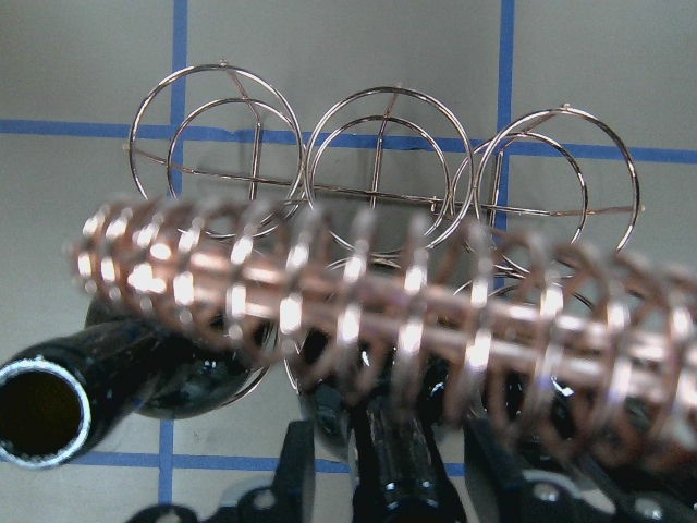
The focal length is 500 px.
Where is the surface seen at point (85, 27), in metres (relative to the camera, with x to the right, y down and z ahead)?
(-0.192, -0.164, 0.356)

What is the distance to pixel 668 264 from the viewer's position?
0.370m

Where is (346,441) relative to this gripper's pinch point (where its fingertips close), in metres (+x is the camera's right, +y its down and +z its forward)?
(-0.014, 0.011, 0.035)

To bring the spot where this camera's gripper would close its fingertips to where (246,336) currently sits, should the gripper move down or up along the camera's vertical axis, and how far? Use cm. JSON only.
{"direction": "up", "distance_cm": 3.7}

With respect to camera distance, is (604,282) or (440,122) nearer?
(604,282)

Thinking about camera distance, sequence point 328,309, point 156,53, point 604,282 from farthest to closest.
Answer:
point 156,53 > point 604,282 > point 328,309

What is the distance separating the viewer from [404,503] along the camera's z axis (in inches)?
4.83

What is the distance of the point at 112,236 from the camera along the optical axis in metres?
0.146

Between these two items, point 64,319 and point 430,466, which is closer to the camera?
point 430,466

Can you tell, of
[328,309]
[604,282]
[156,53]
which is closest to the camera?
[328,309]

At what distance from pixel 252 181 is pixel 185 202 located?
49mm

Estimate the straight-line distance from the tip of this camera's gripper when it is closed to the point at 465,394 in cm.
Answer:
4.2

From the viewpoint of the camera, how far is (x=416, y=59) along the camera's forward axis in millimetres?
361

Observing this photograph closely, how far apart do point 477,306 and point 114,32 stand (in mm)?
354

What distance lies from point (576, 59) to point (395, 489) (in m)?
0.346

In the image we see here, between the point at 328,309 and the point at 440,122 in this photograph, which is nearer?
the point at 328,309

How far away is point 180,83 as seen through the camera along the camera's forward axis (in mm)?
359

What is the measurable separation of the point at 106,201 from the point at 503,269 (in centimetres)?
29.0

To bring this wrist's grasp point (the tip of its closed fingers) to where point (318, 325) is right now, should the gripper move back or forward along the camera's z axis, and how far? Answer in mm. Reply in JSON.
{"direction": "back", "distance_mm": 29}

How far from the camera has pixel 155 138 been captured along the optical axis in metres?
0.360

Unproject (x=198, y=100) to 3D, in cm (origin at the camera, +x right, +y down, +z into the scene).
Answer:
(-11.2, -11.3, 36.0)

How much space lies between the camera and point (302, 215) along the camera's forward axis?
36.1cm

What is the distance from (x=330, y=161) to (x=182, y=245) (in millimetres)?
234

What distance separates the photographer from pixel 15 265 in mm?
361

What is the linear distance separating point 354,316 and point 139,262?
0.065 m

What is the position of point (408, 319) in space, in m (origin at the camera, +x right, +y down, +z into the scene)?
(0.013, 0.015, 0.121)

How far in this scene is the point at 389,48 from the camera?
361mm
